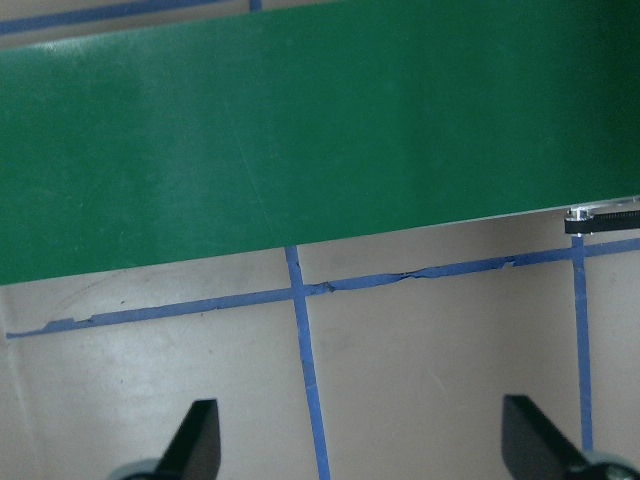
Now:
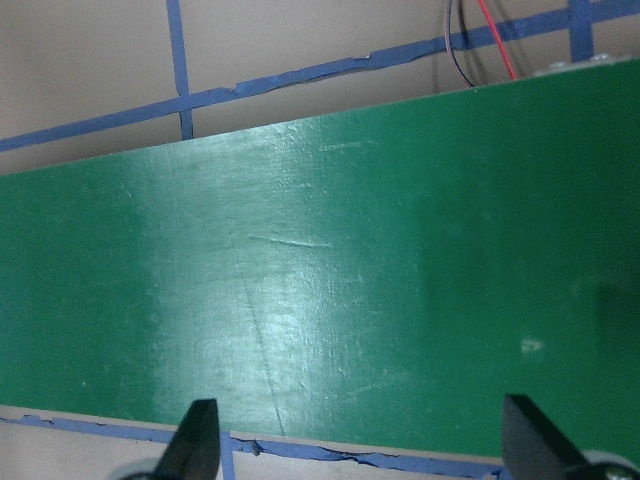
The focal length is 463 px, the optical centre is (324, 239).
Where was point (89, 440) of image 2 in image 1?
[139, 329]
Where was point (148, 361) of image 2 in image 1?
[290, 193]
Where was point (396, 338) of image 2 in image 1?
[497, 141]
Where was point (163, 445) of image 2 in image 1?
[230, 311]
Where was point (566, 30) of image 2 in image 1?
out of view
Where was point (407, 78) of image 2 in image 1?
out of view
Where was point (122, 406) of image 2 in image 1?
[262, 238]
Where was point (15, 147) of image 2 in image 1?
[34, 29]
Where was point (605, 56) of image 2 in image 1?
out of view
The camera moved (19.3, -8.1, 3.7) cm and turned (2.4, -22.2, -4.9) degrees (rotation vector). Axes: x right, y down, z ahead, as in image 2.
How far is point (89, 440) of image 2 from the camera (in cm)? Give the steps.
In image 1: (139, 329)
Lens distortion: small
Without the rotation = (139, 329) rotated by (-2.4, 22.2, 4.9) degrees = (319, 334)
Shift in x = 319 - 89 = 230 px
Pixels from centre = 319 - 324 = -5 px
Depth = (focal length * move right - pixels from centre * move ahead) / shift = (463 * 19.3 - (-5) * 3.7) / 230 = (8935.9 - (-18.5)) / 230 = 8954.4 / 230 = 38.9 cm
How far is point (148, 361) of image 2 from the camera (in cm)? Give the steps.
In image 1: (290, 193)
Lens distortion: small
Without the rotation = (290, 193) rotated by (-2.4, 22.2, 4.9) degrees = (478, 216)
Shift in x = 478 - 148 = 330 px
Pixels from centre = 478 - 324 = 154 px
Depth = (focal length * move right - pixels from centre * move ahead) / shift = (463 * 19.3 - 154 * 3.7) / 330 = (8935.9 - 569.8) / 330 = 8366.1 / 330 = 25.4 cm
